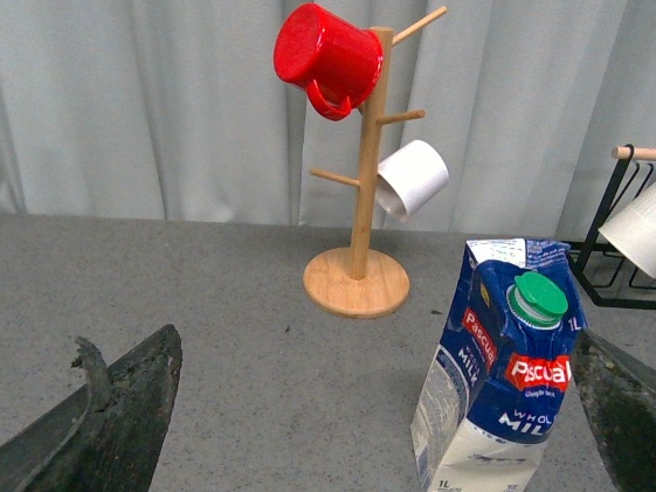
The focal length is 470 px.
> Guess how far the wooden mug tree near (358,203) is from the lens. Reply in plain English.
It's 20.3in away.
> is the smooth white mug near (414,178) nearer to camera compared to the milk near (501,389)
nope
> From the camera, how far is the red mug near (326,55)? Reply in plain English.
It's about 14.8in away.
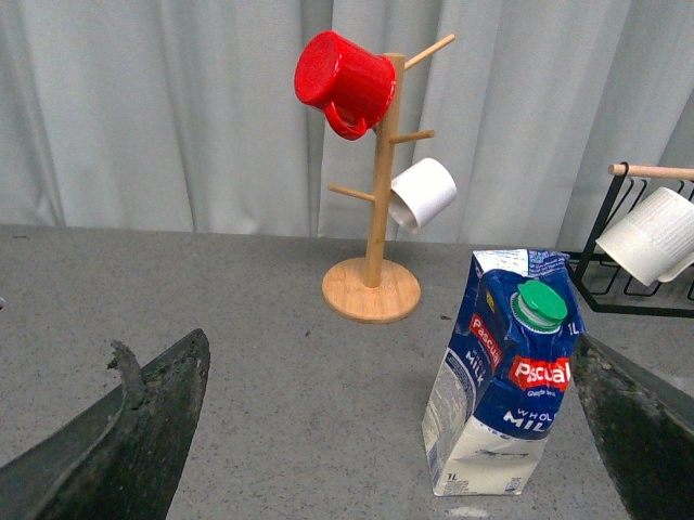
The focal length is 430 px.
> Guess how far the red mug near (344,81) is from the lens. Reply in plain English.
It's 14.7in away.
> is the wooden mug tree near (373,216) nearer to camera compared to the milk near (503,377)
nope
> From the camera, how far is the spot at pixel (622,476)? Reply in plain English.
It's about 3.3in away.
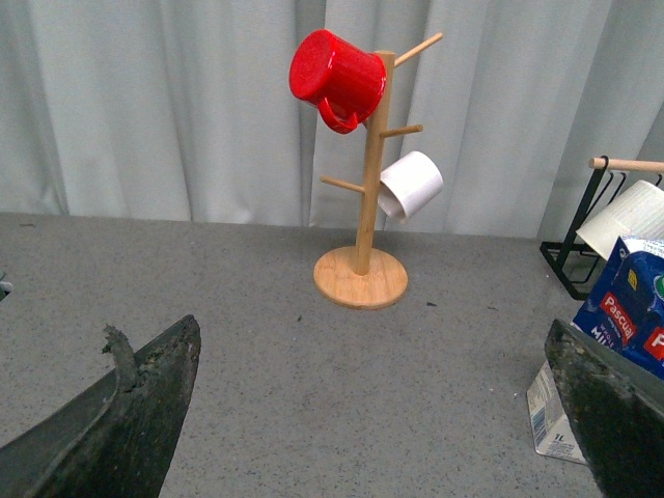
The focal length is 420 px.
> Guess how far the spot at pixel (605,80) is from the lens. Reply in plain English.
It's 23.1in away.
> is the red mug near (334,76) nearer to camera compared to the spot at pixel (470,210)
yep
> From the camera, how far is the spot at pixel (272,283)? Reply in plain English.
It's about 22.2in away.
